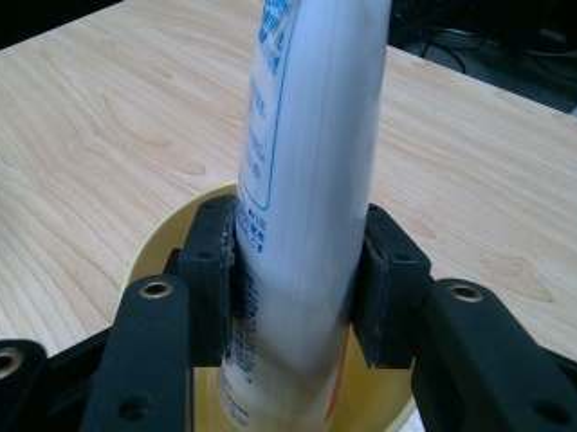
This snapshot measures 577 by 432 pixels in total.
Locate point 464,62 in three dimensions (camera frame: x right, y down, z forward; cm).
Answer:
(68.6, -60.6, 159.5)

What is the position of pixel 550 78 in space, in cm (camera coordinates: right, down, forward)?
(97.0, -51.3, 153.5)

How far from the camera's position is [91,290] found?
0.214m

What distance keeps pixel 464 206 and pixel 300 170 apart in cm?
22.8

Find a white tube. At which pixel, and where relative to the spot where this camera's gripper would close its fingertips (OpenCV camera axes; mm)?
[307,180], offset (4, -12, -49)

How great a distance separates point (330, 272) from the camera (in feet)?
0.241

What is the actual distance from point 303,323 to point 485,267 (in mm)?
191

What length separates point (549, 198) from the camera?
0.882 feet

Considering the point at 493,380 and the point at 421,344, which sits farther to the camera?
the point at 421,344

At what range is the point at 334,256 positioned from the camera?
0.072 m

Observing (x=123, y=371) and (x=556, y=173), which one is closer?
(x=123, y=371)

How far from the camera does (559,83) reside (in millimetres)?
1514

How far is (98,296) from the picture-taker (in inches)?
8.35

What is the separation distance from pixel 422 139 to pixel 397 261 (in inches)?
9.82

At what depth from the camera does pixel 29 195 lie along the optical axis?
256 millimetres

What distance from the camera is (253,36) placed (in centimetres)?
39.4

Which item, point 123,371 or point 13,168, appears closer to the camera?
point 123,371

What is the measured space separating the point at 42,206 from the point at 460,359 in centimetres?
27.1
